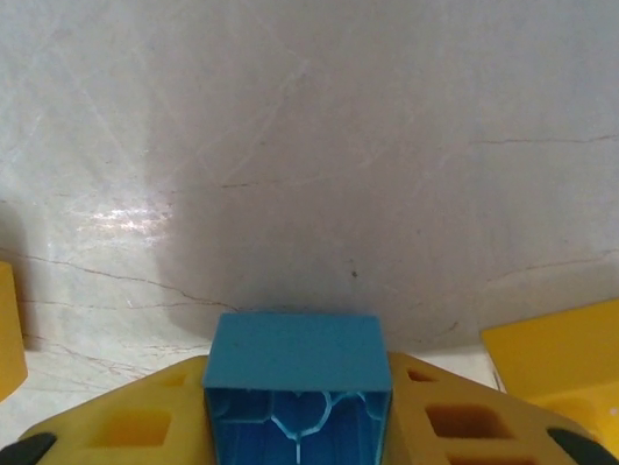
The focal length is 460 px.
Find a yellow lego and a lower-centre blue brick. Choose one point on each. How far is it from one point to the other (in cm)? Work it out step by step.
Yellow lego: at (591, 365), depth ≈ 8.1 cm
Lower-centre blue brick: at (297, 384), depth ≈ 7.6 cm
Offset across the image ≈ 5.3 cm
Depth offset = 8.1 - 7.6 = 0.5 cm
Total distance = √(offset across the image² + depth offset²) = √(5.3² + 0.5²) = 5.3 cm
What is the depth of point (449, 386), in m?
0.075
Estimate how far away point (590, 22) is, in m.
0.069
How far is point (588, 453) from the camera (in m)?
0.058
